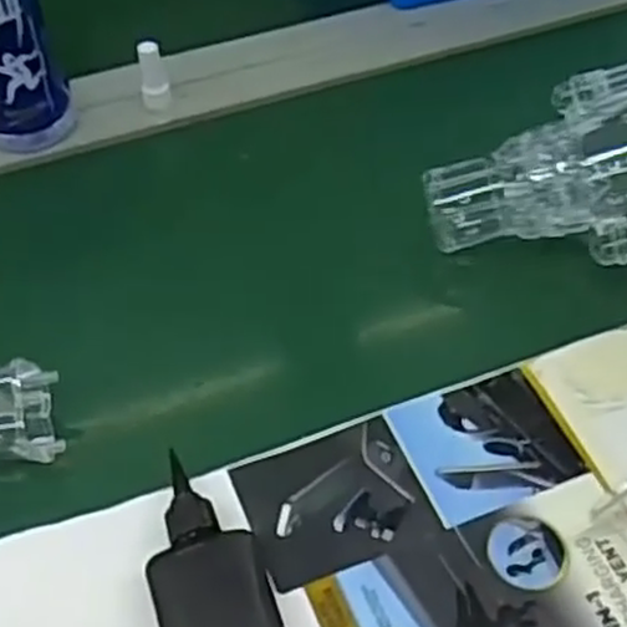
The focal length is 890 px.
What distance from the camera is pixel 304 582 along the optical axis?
44.1 cm

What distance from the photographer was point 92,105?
2.301 feet

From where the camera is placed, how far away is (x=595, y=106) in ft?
1.893

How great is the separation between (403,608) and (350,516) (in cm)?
5.7

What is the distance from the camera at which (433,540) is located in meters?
0.456

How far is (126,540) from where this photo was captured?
439 mm

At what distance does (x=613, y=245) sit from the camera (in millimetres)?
551

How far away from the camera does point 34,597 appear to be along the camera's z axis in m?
0.428

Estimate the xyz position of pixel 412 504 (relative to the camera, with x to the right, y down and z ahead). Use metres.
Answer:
(0.053, 0.103, 0.468)

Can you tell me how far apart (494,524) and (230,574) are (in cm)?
14.1

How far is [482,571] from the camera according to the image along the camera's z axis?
1.457 feet

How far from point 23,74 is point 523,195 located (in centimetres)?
34.5

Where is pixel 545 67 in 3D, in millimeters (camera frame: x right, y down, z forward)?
(201, -209, 785)

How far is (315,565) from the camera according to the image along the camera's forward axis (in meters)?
0.447

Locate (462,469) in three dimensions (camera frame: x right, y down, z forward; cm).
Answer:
(8.2, 8.6, 48.1)
